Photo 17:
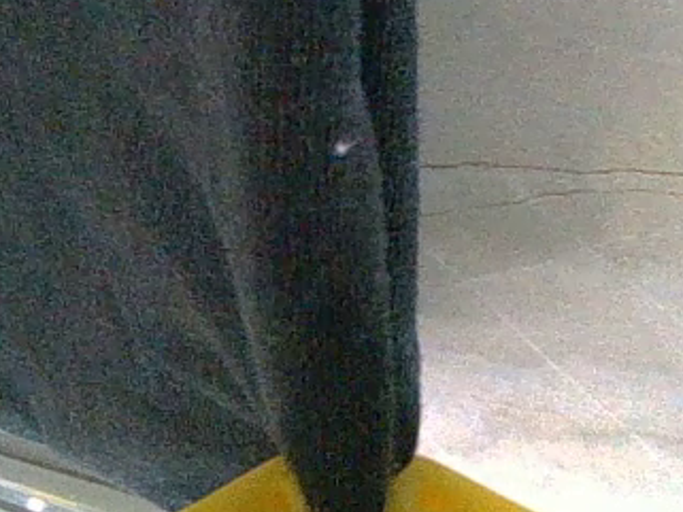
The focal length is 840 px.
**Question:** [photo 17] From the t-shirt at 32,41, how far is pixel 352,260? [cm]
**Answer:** 6.9 cm

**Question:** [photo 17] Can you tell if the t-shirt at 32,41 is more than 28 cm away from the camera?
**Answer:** nope

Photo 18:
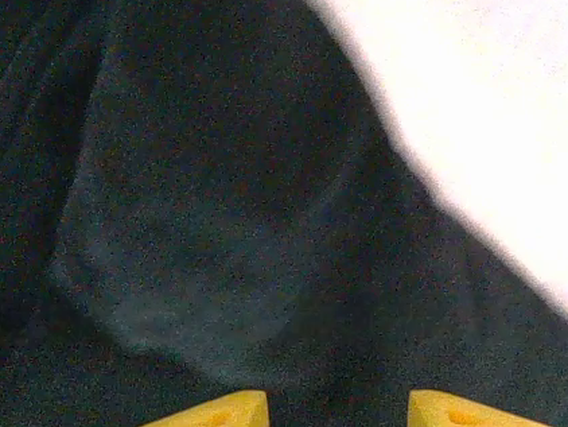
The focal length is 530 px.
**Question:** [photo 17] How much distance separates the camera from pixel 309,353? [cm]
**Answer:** 7.9 cm

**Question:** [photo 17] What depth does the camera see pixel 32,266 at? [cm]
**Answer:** 14.7 cm

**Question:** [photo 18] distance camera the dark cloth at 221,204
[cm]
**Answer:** 14.8 cm

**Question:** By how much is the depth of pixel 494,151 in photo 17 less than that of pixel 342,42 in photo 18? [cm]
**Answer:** 3.2 cm

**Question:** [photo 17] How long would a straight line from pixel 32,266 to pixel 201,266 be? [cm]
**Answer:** 4.5 cm

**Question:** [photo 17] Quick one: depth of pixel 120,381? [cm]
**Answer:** 14.7 cm

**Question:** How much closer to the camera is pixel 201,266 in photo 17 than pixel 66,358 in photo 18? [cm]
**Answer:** 4.5 cm

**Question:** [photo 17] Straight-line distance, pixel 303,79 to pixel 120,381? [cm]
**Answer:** 9.0 cm

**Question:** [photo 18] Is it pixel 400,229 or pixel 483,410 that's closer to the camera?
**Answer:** pixel 483,410

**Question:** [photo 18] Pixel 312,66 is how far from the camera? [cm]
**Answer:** 14.0 cm

